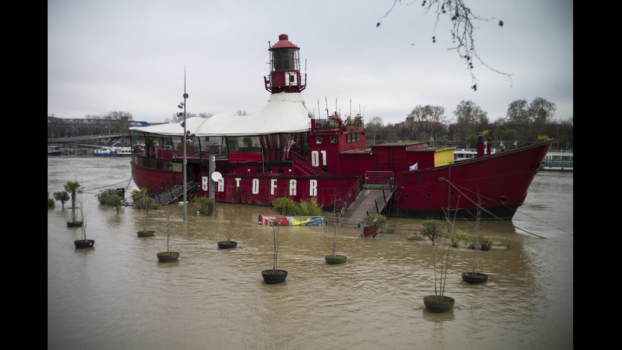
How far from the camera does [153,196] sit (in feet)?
121

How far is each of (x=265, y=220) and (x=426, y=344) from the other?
16.2 m

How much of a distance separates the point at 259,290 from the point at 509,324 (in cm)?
644

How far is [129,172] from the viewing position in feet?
207

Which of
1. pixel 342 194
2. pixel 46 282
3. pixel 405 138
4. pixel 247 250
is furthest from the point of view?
pixel 405 138

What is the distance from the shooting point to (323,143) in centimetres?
3131

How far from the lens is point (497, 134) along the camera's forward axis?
54.3m

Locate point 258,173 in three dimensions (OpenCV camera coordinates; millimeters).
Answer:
(-3727, -90, 33406)

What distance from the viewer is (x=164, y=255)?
16.2m

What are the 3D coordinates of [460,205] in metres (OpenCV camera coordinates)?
(7.95, 1.62, 24.97)

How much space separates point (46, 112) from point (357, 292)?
8926mm

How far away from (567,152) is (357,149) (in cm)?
1892

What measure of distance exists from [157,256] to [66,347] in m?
7.85

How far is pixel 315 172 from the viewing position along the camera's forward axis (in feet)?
103

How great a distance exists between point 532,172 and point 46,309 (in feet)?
73.3

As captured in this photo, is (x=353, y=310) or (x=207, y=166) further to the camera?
(x=207, y=166)

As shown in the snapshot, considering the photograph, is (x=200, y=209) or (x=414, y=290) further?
(x=200, y=209)

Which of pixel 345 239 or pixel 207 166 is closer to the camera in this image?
pixel 345 239

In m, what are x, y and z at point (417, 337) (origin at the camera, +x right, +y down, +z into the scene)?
(2.23, 3.42, 9.87)

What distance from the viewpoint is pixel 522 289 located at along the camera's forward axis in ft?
43.2

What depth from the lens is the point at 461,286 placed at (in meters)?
13.4

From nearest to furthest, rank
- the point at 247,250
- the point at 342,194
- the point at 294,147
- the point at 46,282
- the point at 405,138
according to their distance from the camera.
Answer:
the point at 46,282
the point at 247,250
the point at 342,194
the point at 294,147
the point at 405,138

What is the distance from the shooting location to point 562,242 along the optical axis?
19.5 meters
